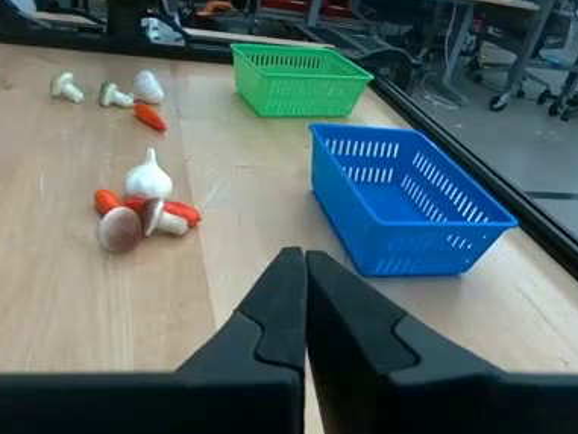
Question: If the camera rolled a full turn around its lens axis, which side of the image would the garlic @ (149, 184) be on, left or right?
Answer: left

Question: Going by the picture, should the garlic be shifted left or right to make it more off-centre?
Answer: left

